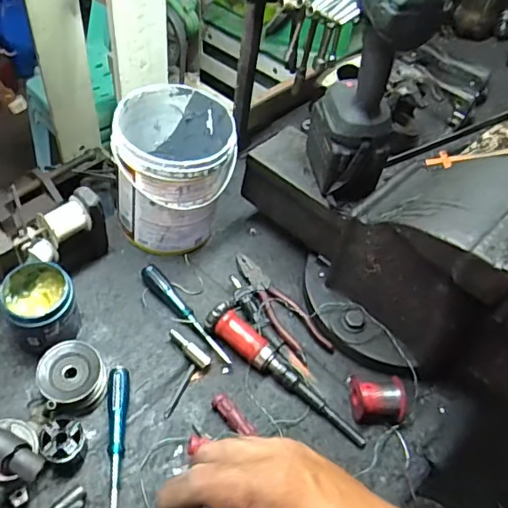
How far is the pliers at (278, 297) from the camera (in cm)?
76.4
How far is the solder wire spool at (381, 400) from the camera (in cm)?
65.1
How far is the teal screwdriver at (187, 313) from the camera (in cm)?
74.1
